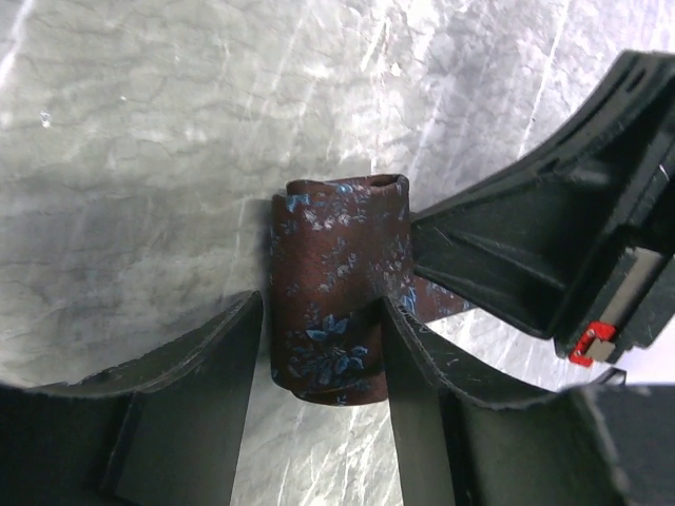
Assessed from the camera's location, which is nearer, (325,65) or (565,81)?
(325,65)

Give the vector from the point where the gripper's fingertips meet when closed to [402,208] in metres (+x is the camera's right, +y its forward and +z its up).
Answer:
(0.031, 0.004, 0.035)

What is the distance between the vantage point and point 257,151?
14.7 cm

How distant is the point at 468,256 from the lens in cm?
16.9

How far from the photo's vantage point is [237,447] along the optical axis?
0.118m

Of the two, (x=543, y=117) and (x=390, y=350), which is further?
(x=543, y=117)

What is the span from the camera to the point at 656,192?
12.3 cm

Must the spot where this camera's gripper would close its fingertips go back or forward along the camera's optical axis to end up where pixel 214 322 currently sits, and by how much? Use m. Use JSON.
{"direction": "back", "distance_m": 0.036}

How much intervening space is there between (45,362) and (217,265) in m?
0.055

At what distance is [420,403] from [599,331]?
0.309 ft

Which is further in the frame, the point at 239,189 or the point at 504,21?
the point at 504,21

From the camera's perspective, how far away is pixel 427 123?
21.3 cm

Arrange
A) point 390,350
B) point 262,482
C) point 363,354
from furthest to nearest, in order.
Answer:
point 262,482 → point 363,354 → point 390,350

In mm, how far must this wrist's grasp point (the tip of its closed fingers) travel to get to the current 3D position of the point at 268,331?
27

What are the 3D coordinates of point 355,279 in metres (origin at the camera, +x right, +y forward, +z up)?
(0.007, 0.142, -0.008)

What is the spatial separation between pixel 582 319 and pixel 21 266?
170 mm

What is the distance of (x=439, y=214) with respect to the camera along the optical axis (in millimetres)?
167

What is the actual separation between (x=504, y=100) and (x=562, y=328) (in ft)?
0.566

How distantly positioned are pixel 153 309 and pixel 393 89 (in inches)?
5.55

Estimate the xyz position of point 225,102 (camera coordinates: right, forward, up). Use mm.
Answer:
(-37, 135, 50)

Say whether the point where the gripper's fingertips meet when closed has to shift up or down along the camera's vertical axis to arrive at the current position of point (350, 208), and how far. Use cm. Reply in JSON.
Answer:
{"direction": "up", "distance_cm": 3.4}

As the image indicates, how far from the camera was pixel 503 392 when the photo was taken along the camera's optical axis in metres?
0.068

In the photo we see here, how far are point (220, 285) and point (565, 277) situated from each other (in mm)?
124

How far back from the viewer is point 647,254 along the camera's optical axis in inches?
4.89

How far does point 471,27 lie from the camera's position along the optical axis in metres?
0.229

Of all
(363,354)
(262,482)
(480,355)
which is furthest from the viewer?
(480,355)

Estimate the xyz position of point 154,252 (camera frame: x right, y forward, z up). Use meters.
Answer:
(-0.056, 0.127, 0.001)
